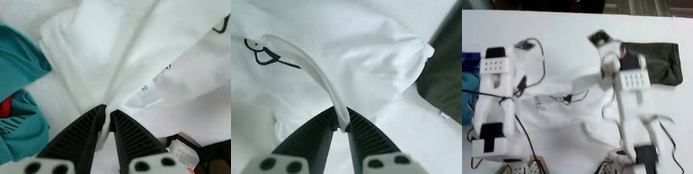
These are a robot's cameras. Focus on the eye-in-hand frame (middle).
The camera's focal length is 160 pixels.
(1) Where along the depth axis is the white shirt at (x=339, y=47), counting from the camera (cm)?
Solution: 21.2cm, roughly.
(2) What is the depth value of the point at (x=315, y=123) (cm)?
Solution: I'd say 10.9cm.
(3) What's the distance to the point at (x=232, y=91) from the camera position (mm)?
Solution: Close to 220mm.
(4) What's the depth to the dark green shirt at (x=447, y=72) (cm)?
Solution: Roughly 21.1cm.
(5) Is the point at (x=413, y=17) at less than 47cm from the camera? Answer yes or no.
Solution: Yes.
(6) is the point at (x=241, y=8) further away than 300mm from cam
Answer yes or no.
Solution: No.
